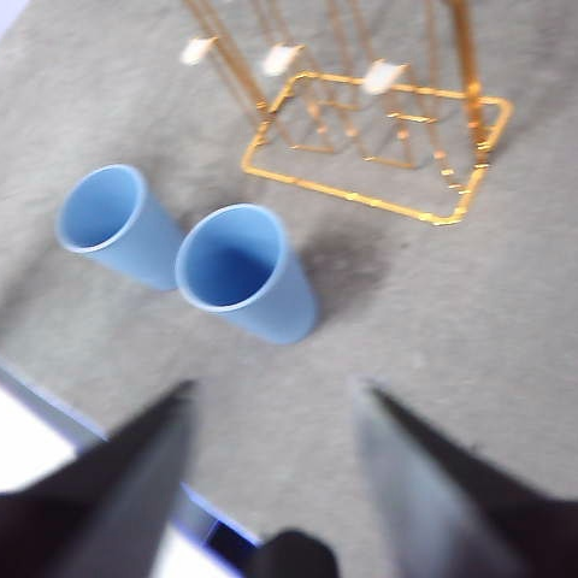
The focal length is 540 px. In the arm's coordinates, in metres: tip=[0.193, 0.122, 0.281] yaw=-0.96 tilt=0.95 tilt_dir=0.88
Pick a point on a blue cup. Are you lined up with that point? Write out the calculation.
Blue cup: pixel (240, 270)
Where the gripper would land, going straight down: (425, 527)
Gap right in the picture ≈ -0.117 m
Gap up in the picture ≈ 0.188 m
Picture right, in the arm's axes = (cos(yaw), sin(yaw)) = (cos(-0.96), sin(-0.96)) = (0.574, -0.819)
Picture up, in the arm's axes = (-sin(yaw), cos(yaw)) = (0.819, 0.574)
Move = gap right × picture right + gap up × picture up = -0.117 × (0.574, -0.819) + 0.188 × (0.819, 0.574) = (0.087, 0.204) m
New position = tip + move = (0.193, 0.122) + (0.087, 0.204) = (0.280, 0.326) m
Length of the move = √(0.087² + 0.204²) = 0.222 m
Lined up (within 0.02 m)? 0.222 ≥ 0.02, so no
